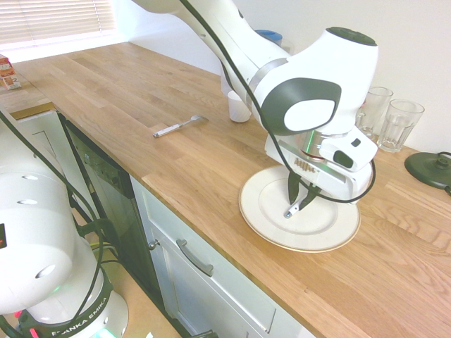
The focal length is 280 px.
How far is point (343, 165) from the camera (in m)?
0.427
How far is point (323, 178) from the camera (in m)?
0.486
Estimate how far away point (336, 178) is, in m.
0.466
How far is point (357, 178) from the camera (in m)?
0.428
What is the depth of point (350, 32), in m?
0.342
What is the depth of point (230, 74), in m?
0.424
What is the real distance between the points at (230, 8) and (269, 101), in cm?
13.1
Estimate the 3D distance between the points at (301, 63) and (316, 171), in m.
0.211
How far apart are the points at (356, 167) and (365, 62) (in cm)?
14.8
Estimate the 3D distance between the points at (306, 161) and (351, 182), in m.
0.086
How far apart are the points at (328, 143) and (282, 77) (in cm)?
14.1
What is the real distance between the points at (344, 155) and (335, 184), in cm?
7.3
